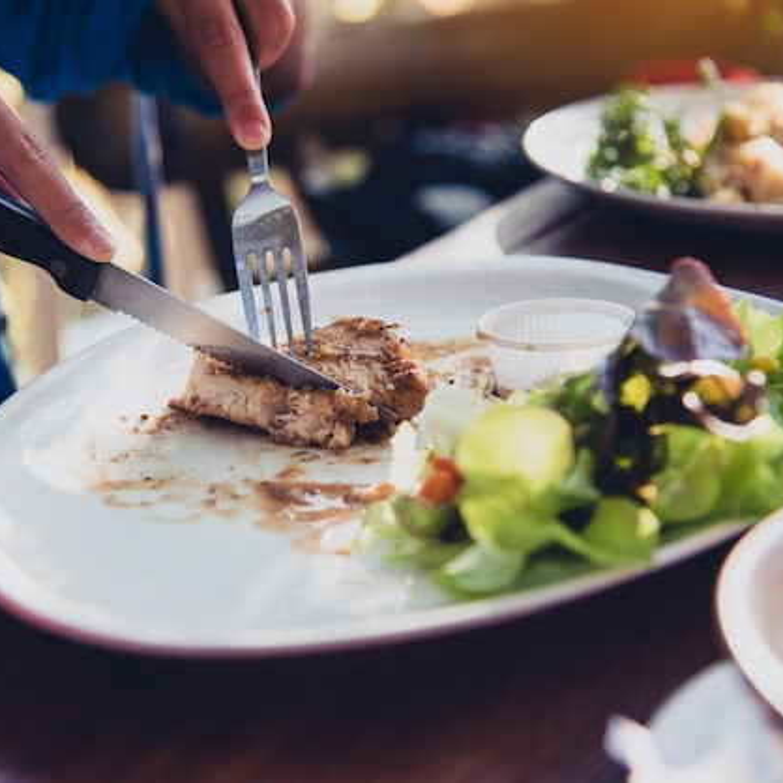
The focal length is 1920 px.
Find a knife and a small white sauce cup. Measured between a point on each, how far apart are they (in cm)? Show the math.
Knife: pixel (118, 285), depth ≈ 62.2 cm
Small white sauce cup: pixel (549, 339), depth ≈ 66.8 cm
Difference across the image ≈ 14.6 cm
Depth difference = 66.8 - 62.2 = 4.6 cm
Total distance = √(difference across the image² + depth difference²) = √(14.6² + 4.6²) = 15.3 cm
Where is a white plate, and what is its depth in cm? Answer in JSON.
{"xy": [201, 487], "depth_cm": 60.0}
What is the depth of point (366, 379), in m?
0.651
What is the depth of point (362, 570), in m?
0.533
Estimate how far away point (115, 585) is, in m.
0.537
